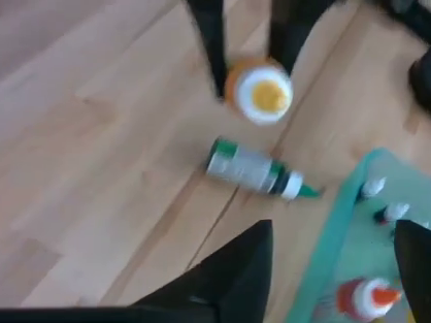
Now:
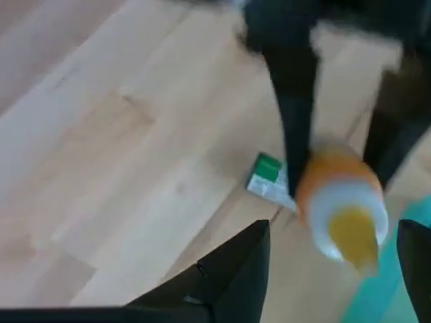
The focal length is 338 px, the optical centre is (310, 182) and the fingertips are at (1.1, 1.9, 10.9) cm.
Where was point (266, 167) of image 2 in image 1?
[225, 144]
